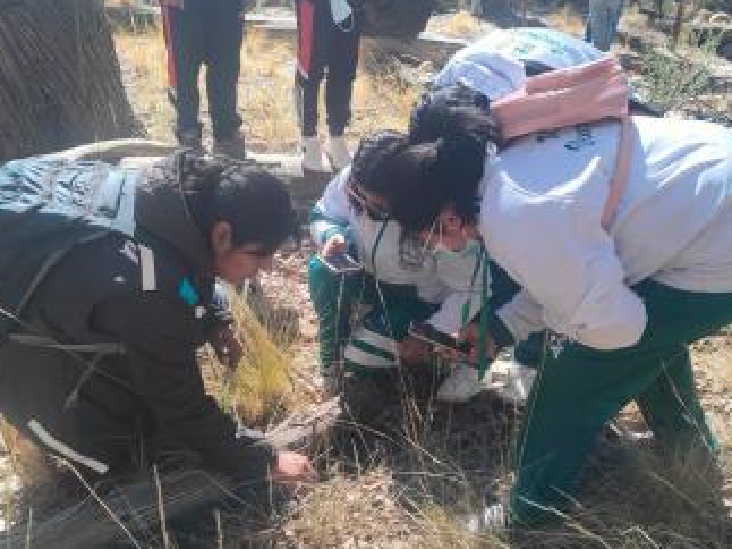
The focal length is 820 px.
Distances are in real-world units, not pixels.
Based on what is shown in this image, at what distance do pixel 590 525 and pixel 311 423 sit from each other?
90cm

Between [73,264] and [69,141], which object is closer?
[73,264]

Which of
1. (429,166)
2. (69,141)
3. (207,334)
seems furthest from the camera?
(69,141)

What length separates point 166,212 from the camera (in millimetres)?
1983

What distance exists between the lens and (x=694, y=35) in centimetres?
1207

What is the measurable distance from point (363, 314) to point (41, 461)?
3.60 feet

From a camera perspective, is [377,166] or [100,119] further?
[100,119]

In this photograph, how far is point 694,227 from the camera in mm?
1837

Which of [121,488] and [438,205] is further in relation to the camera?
[121,488]

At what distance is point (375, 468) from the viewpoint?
8.18ft

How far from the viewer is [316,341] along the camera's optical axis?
3.22m

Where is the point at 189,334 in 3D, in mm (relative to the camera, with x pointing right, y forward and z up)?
(-439, 2032, -148)

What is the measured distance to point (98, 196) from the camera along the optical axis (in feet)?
6.79

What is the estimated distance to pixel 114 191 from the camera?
208cm

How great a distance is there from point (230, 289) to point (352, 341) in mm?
580

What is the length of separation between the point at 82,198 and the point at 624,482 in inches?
66.4

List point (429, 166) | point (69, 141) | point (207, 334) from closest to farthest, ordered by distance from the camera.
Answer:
1. point (429, 166)
2. point (207, 334)
3. point (69, 141)

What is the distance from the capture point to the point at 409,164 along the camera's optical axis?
1823 millimetres

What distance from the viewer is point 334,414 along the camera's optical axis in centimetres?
266

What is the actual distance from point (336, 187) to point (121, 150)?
1.26m

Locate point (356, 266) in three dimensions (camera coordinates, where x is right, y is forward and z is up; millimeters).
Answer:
(-30, 2571, 25)

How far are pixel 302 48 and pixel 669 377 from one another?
9.04 feet

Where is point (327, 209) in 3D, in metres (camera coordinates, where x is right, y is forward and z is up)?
(-0.13, 2.68, 0.21)
